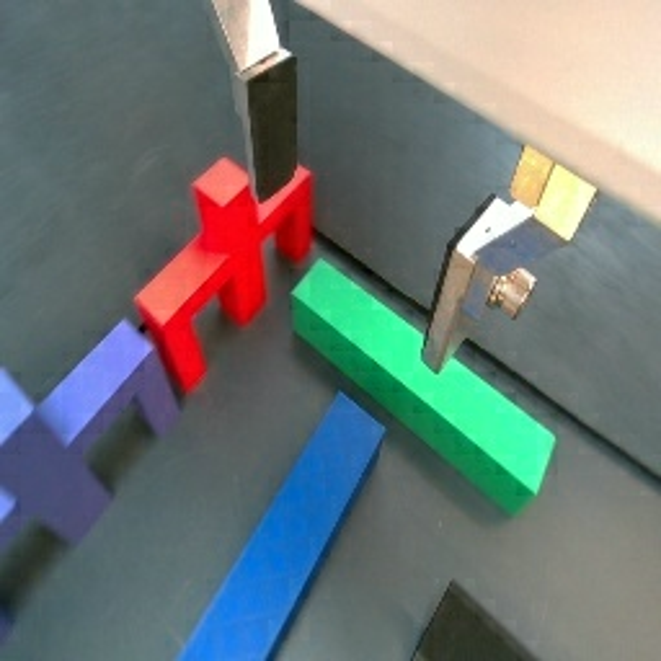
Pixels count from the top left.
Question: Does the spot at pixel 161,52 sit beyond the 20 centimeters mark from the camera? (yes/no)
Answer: yes

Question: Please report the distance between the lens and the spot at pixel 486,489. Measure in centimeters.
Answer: 28.2 centimeters

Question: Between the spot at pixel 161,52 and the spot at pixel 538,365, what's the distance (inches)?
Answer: 14.5 inches

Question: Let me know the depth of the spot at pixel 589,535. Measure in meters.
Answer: 0.274 meters

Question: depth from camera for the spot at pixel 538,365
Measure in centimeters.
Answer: 31.6 centimeters

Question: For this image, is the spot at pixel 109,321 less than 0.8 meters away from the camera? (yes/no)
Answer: yes

